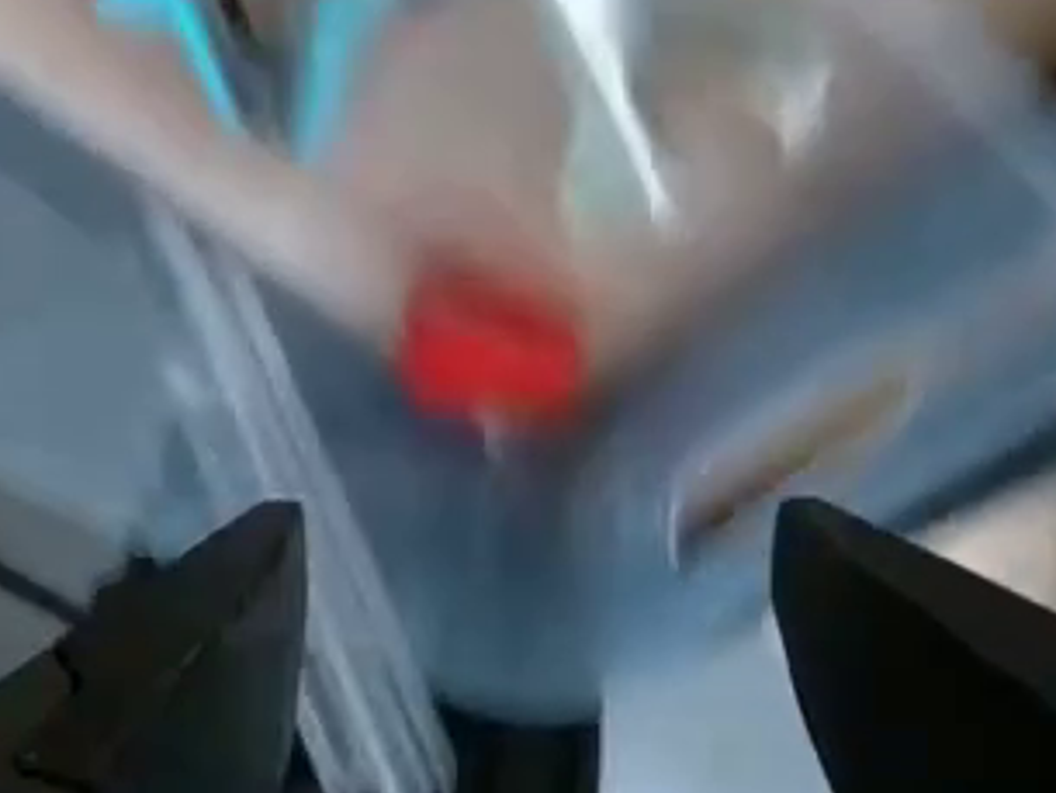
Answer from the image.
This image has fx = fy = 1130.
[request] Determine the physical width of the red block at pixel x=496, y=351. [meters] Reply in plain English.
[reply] Edge to edge, the red block at pixel x=496, y=351 spans 0.042 m.
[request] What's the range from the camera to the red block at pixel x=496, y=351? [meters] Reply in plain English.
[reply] From the look of it, the red block at pixel x=496, y=351 is 0.263 m from the camera.
